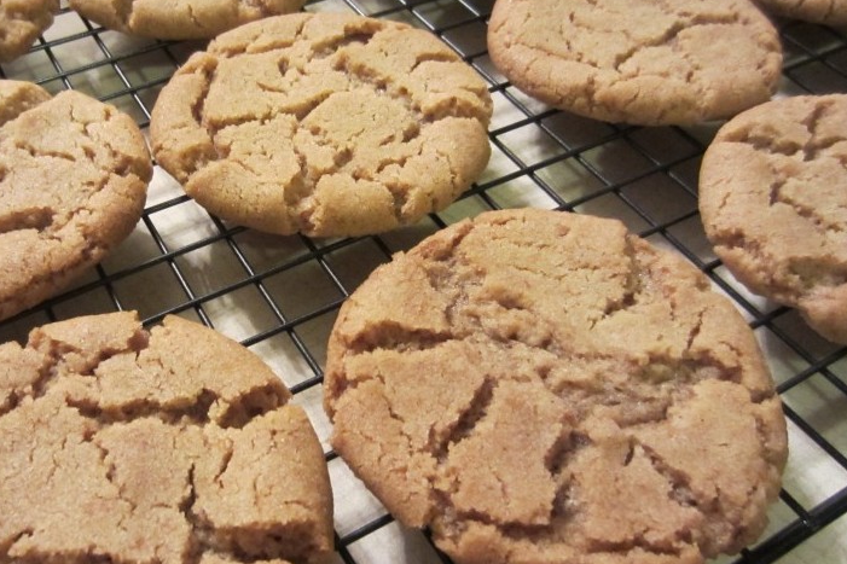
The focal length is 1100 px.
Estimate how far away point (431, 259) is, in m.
0.214
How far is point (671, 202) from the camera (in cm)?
25.0
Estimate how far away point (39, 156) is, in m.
0.237
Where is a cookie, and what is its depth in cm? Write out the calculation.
Position in the image: (556, 405)
Edge pixels: (338, 318), (773, 495)
Size in the image = √((773 − 338)² + (495 − 318)²) = 470 px
Physical size ≈ 8.2 cm
Depth = focal length × physical size ÷ size in the image = 1100 × 8.2 ÷ 470 = 19.2 cm
